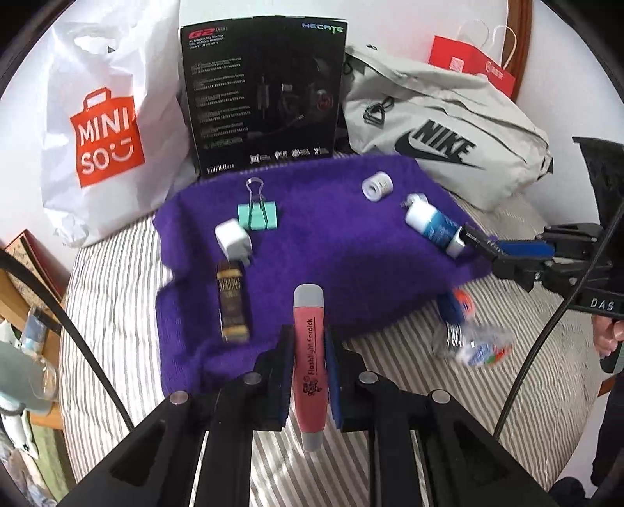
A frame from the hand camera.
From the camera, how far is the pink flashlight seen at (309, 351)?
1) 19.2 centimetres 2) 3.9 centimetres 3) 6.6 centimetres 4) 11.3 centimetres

4)

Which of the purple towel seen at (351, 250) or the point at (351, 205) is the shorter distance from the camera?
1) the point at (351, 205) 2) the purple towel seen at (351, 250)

2)

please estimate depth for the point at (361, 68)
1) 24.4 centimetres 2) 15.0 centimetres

1)

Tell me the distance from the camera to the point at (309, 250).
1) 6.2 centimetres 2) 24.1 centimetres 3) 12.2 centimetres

2)

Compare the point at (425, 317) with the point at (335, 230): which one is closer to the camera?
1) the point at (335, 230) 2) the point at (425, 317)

2)

